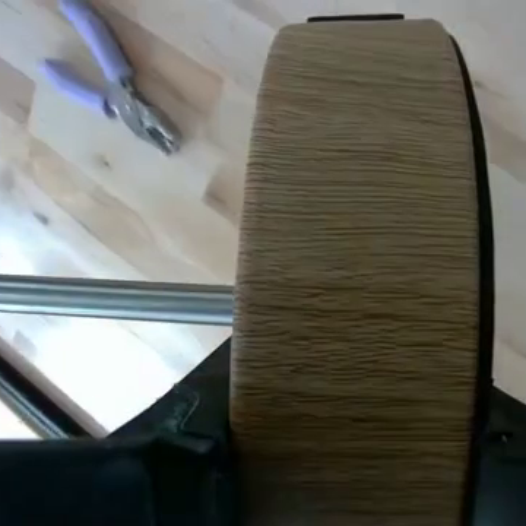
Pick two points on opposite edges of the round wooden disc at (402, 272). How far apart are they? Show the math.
Physical span ≈ 3.8 cm
Opposite edges: (237, 272), (493, 272)
Apparent span = 493 - 237 = 256 px
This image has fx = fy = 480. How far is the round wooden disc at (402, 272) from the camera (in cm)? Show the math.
Depth = focal length × physical span / apparent span = 480 × 3.8 / 256 = 7.1 cm
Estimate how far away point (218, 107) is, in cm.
34.0
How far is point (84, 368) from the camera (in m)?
0.50
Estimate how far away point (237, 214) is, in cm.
36.3
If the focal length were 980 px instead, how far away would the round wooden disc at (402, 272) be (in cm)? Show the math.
Depth = focal length × physical span / apparent span = 980 × 3.8 / 256 = 14.5 cm
